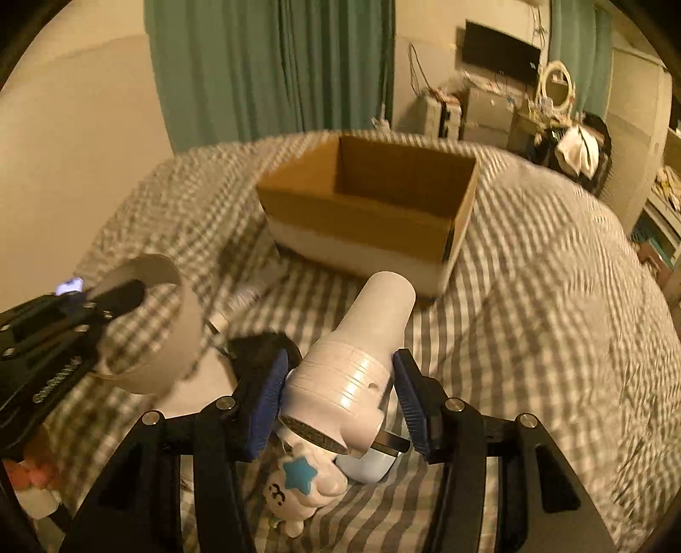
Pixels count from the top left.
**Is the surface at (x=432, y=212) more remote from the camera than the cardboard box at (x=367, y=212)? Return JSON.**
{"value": true}

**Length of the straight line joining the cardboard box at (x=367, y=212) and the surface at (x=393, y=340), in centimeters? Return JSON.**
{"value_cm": 13.6}

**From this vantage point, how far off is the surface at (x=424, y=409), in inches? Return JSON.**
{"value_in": 2.9}

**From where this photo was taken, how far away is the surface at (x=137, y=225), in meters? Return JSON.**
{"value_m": 0.323}

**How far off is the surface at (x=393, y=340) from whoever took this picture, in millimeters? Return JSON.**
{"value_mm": 120}

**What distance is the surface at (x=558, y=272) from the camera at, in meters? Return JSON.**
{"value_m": 0.221}

